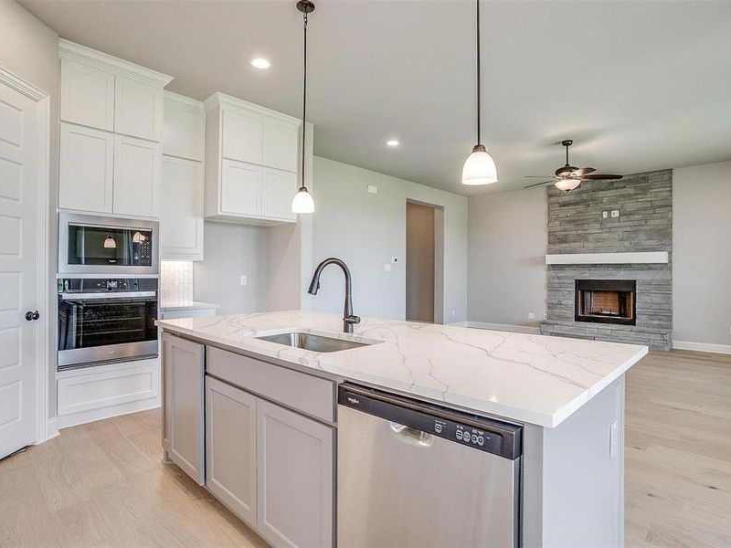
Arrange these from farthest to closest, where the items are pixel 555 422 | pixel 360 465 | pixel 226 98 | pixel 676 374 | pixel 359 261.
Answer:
1. pixel 359 261
2. pixel 676 374
3. pixel 226 98
4. pixel 360 465
5. pixel 555 422

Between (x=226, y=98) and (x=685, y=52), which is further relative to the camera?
(x=226, y=98)

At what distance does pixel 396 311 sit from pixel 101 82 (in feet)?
16.8

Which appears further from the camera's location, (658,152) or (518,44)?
(658,152)

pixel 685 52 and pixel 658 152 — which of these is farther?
pixel 658 152

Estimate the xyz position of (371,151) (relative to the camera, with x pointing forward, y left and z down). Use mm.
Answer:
(5405, -73, -1610)

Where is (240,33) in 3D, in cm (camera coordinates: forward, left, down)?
(279, 85, -164)

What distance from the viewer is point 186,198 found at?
3.84 m

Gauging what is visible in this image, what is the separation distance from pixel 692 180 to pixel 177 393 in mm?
7362

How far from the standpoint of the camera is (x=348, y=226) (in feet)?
20.0

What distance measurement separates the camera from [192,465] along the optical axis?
7.00 feet

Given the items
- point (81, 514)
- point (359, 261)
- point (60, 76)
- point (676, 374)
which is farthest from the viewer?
point (359, 261)

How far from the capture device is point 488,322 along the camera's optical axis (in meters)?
8.32

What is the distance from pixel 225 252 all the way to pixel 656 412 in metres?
4.31

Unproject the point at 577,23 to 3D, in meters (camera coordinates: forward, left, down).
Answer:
(2.70, -1.36, -1.62)

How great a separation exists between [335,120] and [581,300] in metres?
5.40

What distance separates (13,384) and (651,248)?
308 inches

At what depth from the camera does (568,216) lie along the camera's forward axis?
7.32m

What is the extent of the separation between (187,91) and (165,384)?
8.74 ft

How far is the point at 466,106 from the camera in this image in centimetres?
398

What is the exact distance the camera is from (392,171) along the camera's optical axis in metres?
6.48

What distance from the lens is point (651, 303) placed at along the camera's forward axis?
21.4ft

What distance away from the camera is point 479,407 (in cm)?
101
